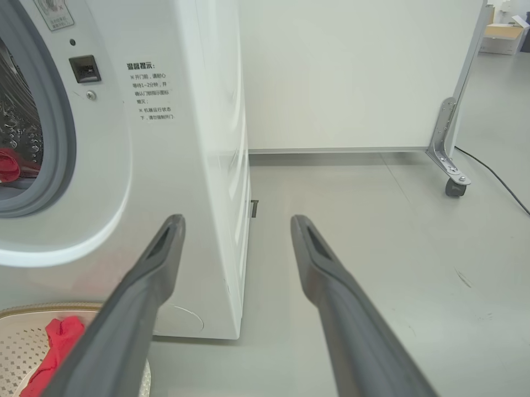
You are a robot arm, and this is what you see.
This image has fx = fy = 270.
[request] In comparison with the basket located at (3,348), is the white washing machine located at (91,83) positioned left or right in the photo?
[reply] right
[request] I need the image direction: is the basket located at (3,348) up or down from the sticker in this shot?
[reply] down
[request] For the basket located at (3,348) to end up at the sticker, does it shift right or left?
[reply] right
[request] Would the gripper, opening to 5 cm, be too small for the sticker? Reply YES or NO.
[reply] NO
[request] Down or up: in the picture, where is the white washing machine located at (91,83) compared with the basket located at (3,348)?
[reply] up
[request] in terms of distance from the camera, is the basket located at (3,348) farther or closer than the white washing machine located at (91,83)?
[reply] farther
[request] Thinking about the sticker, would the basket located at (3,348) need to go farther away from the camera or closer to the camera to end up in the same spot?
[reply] closer
